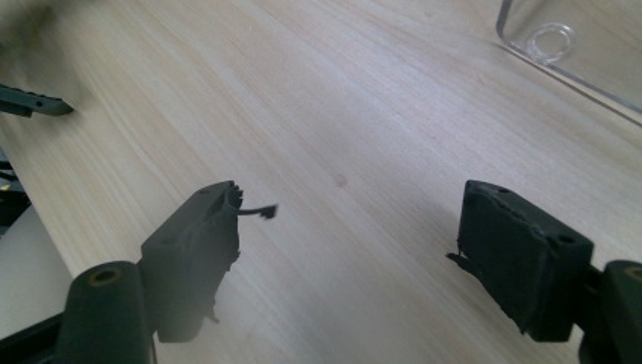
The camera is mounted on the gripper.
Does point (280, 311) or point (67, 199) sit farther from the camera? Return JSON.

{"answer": "point (67, 199)"}

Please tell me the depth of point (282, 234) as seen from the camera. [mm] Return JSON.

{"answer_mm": 155}

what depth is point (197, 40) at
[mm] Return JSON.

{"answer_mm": 190}

